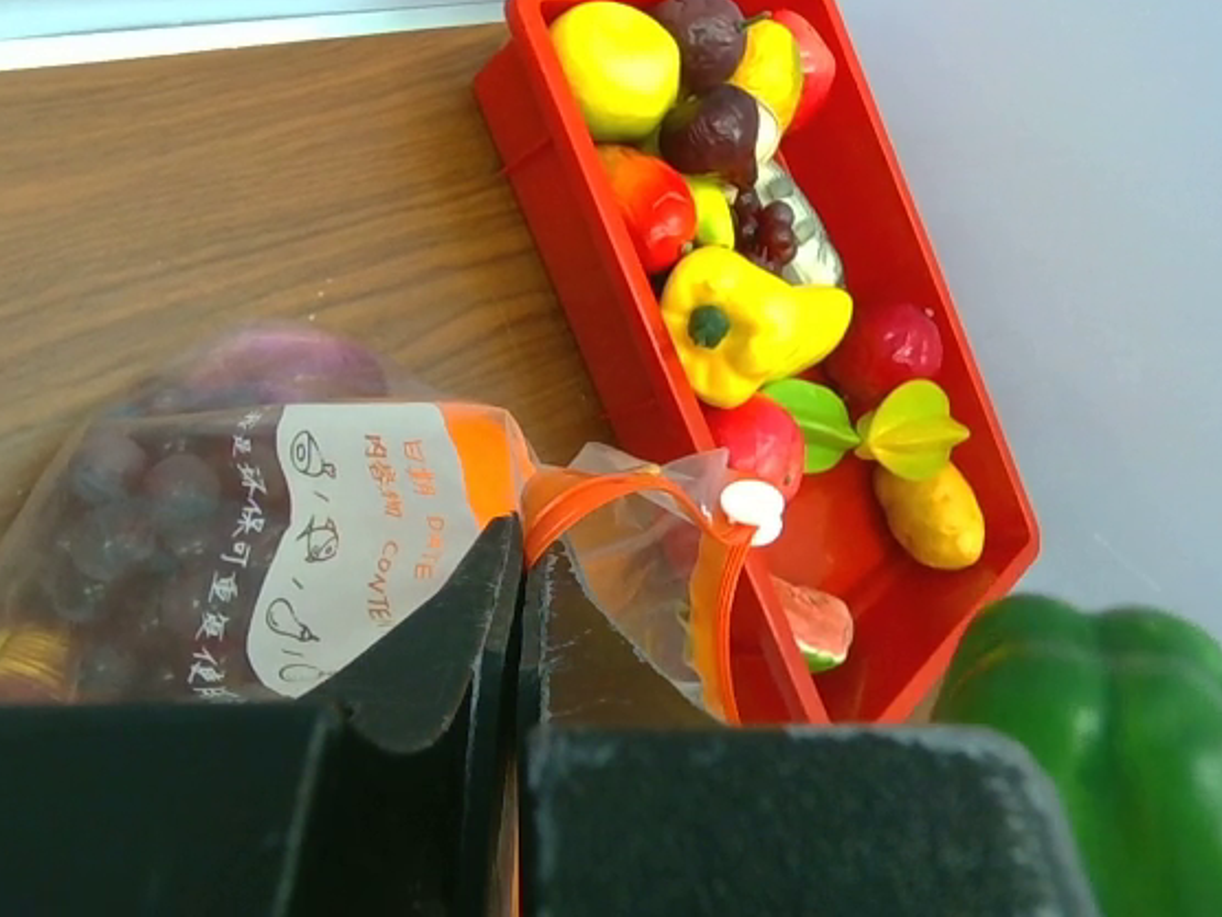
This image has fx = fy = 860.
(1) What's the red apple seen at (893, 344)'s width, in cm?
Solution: about 7.6cm
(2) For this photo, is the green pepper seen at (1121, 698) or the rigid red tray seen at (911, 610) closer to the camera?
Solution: the green pepper
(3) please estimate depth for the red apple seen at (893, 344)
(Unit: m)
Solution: about 0.565m
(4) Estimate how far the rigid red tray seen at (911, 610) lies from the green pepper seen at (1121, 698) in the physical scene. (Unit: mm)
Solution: about 430mm
